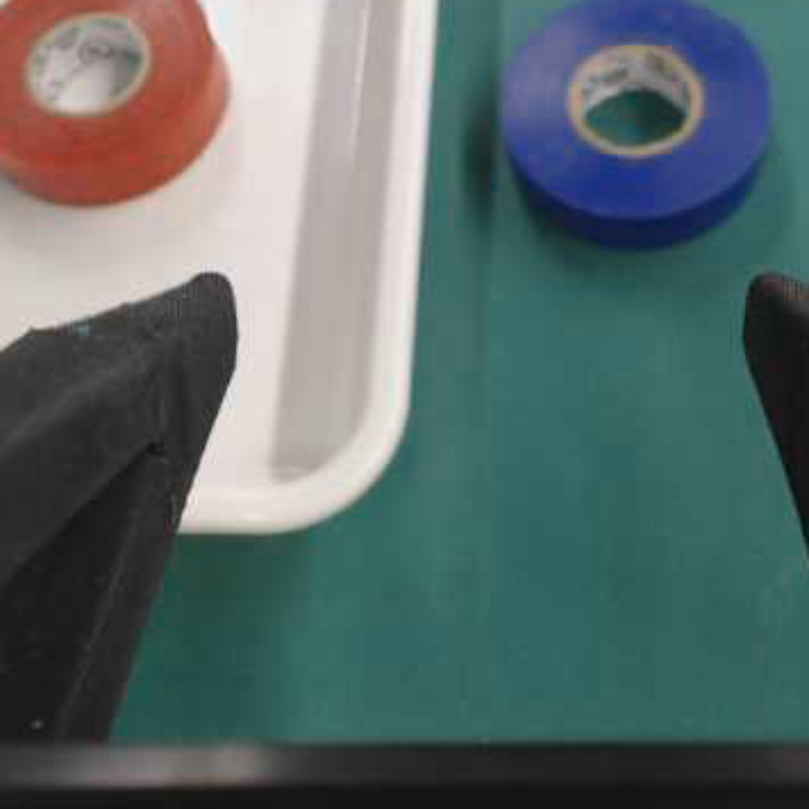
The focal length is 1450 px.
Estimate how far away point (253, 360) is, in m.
0.394
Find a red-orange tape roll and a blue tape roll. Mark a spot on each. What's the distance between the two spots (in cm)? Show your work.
Red-orange tape roll: pixel (94, 92), depth ≈ 43.4 cm
Blue tape roll: pixel (623, 196), depth ≈ 38.7 cm
Gap across the image ≈ 15.8 cm
Depth gap = 43.4 - 38.7 = 4.7 cm
Total distance = √(gap across the image² + depth gap²) = √(15.8² + 4.7²) = 16.5 cm
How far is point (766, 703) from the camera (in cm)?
34.0
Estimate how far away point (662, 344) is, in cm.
38.6
